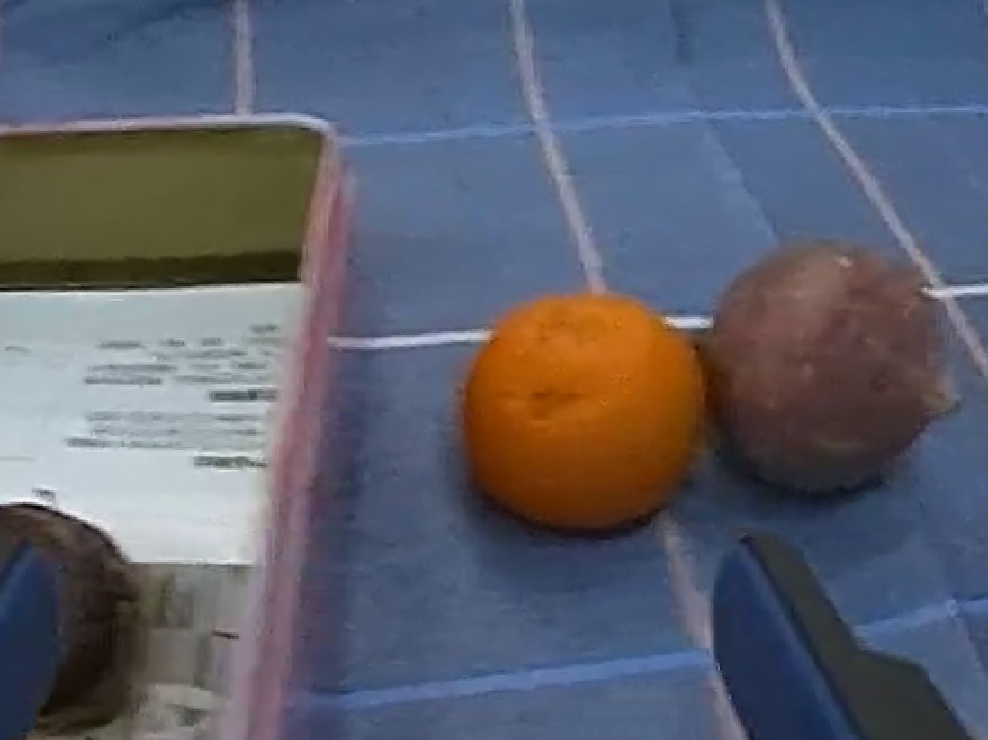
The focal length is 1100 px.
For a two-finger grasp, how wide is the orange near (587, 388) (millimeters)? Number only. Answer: 43
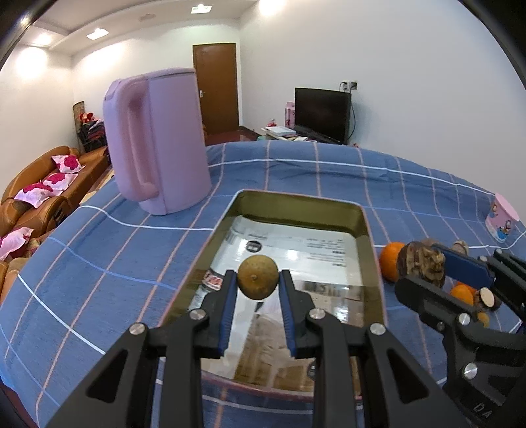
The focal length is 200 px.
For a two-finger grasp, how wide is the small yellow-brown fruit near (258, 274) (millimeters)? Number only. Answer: 23
